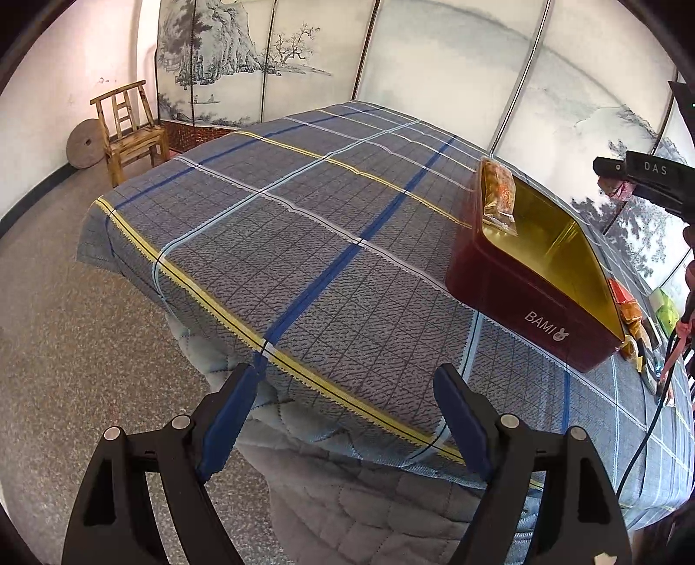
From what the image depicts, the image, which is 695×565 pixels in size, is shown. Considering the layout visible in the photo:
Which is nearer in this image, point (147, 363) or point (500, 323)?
point (500, 323)

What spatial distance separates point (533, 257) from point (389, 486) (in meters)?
0.29

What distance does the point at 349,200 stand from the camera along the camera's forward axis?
23.6 cm

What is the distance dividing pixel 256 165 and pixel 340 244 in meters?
0.15

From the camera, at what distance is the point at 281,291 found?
0.516 feet

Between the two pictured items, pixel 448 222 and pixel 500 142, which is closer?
pixel 448 222

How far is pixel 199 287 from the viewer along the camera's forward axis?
0.15 m

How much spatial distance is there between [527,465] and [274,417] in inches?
8.51

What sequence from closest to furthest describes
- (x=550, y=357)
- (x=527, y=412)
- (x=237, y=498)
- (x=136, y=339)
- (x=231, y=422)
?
(x=231, y=422), (x=527, y=412), (x=550, y=357), (x=237, y=498), (x=136, y=339)

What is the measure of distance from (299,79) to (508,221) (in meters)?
1.01

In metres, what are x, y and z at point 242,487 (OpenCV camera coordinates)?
(-0.272, 0.504, 0.532)

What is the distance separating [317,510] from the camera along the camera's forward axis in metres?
0.21

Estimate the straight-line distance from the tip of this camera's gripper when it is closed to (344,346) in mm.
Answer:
16

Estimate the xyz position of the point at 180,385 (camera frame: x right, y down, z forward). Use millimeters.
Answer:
(-496, 269, 657)

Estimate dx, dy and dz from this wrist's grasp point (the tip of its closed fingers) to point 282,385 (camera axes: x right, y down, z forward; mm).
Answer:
(-36, 16, 13)

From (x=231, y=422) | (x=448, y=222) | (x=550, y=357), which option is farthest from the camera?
(x=448, y=222)

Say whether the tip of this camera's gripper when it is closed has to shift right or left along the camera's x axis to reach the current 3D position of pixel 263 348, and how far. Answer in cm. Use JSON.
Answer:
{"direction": "left", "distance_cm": 4.4}

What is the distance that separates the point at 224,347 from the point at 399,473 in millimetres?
188

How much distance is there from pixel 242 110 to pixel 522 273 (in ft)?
4.59

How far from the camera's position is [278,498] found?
0.27 metres

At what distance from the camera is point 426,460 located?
130 millimetres

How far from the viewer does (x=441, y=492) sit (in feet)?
0.55

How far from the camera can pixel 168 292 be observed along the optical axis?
0.16m

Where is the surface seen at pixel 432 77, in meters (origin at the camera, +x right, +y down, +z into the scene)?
(0.267, -0.674, 0.591)

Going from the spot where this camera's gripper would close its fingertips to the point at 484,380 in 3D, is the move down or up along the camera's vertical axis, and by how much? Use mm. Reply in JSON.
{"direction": "down", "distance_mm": 19}

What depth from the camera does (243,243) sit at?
17.7 cm

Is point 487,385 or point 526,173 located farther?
point 526,173
